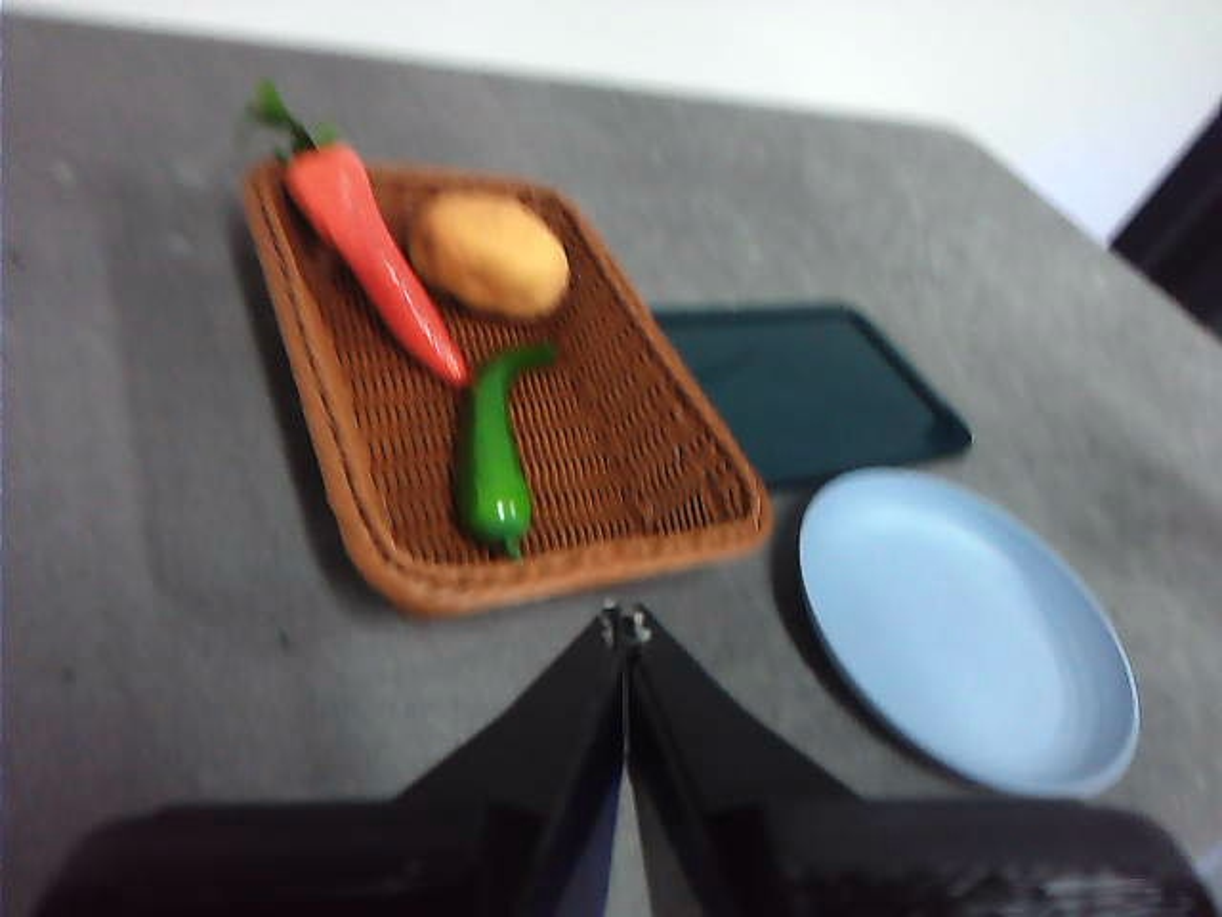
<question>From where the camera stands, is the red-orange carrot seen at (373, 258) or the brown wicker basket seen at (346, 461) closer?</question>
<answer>The brown wicker basket is in front.</answer>
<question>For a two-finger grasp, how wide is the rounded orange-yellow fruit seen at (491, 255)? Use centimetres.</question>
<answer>Somewhere near 9.1 cm.</answer>
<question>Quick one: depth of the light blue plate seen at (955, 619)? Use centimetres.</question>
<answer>48.7 cm.</answer>
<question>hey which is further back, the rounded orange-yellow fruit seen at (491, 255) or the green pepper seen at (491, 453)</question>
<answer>The rounded orange-yellow fruit is the more distant one.</answer>
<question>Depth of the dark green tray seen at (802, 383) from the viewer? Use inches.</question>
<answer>Roughly 23.2 in.</answer>
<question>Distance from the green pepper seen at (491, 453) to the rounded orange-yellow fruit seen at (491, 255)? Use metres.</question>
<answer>Close to 0.127 m.</answer>
